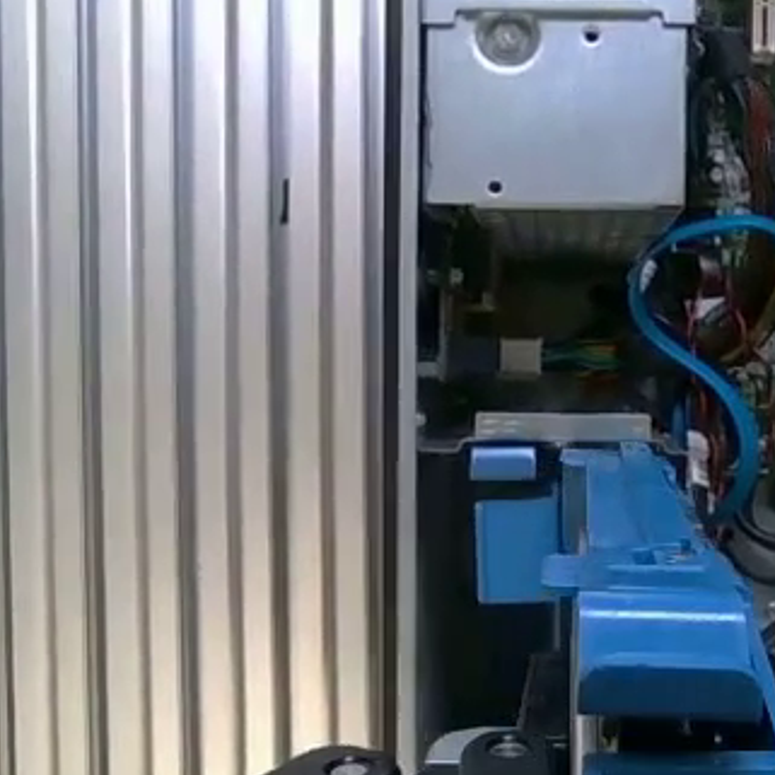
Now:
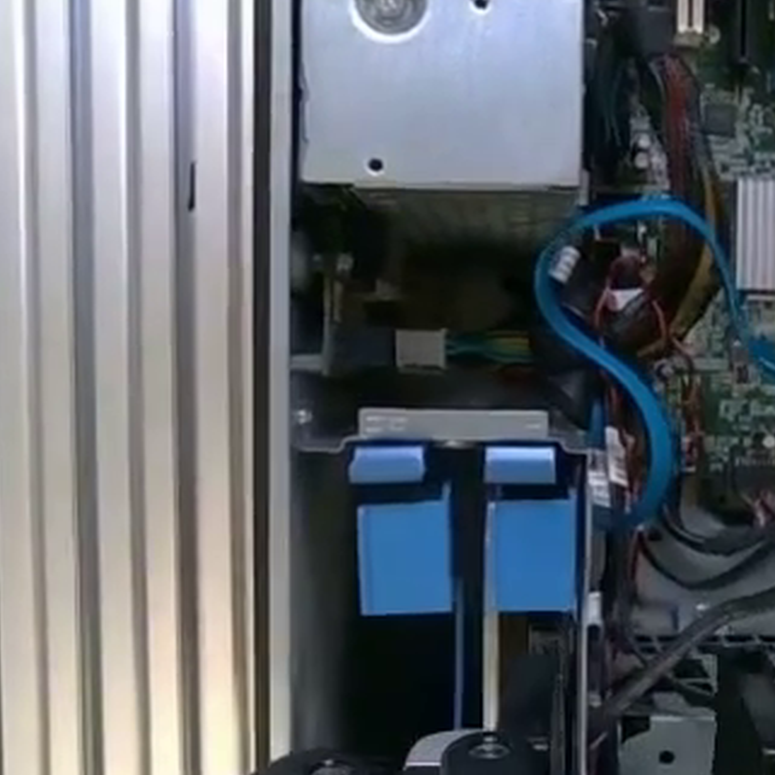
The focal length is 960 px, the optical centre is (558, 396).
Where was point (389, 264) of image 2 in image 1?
[491, 277]
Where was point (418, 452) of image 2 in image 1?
[530, 452]
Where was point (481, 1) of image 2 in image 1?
[591, 35]
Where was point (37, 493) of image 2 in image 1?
[142, 492]
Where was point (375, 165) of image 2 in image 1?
[494, 187]
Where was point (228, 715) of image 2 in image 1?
[319, 704]
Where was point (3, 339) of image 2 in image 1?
[111, 346]
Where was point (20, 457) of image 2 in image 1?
[126, 458]
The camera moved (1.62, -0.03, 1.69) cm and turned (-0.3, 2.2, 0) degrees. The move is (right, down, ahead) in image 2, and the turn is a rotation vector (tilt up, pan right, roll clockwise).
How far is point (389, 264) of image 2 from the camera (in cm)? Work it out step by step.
In image 1: (491, 277)
Lens distortion: small
With the camera's turn undone = (491, 277) rotated by (0.3, -2.2, 0) degrees = (454, 271)
Shift in x = 454 - 389 = 65 px
Pixels from centre = 454 - 558 = -104 px
Depth = (focal length × move right - pixels from centre × move ahead) / shift = (960 × 1.62 - (-104) × 1.69) / 65 = (1555.2 - (-175.76)) / 65 = 1730.96 / 65 = 26.6 cm
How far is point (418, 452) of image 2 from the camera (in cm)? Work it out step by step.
In image 1: (530, 452)
Lens distortion: small
With the camera's turn undone = (530, 452) rotated by (0.3, -2.2, 0) degrees = (493, 447)
Shift in x = 493 - 418 = 75 px
Pixels from centre = 493 - 558 = -65 px
Depth = (focal length × move right - pixels from centre × move ahead) / shift = (960 × 1.62 - (-65) × 1.69) / 75 = (1555.2 - (-109.85)) / 75 = 1665.05 / 75 = 22.2 cm
